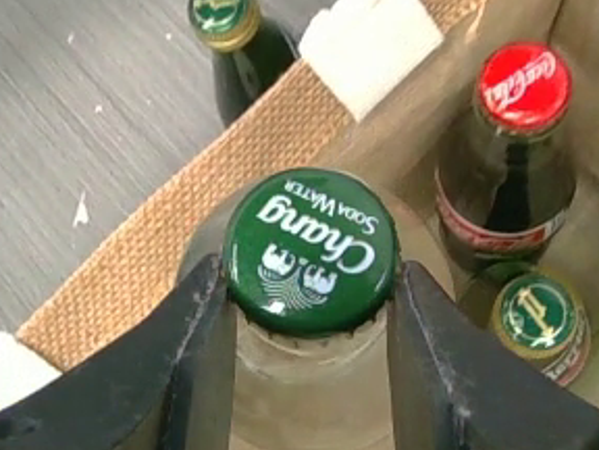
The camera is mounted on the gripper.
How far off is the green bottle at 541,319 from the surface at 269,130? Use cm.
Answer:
11.1
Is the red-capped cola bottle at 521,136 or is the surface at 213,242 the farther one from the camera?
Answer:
red-capped cola bottle at 521,136
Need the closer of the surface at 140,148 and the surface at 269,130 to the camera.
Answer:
surface at 269,130
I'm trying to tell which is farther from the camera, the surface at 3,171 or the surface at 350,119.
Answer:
surface at 3,171
